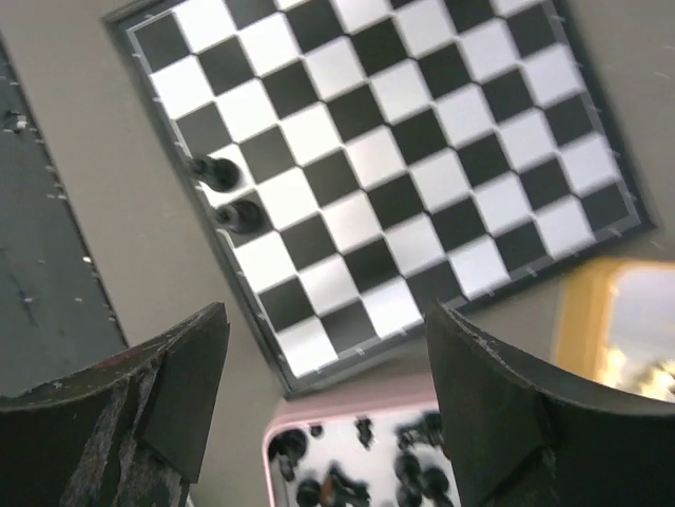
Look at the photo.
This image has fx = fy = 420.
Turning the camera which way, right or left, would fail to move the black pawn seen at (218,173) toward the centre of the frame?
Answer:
right
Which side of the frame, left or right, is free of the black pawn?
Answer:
right
